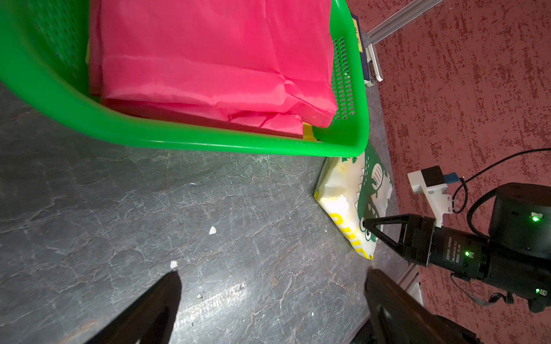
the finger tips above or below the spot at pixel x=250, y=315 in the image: Above.
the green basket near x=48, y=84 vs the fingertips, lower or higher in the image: Higher.
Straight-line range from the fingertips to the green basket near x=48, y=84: 5 inches.
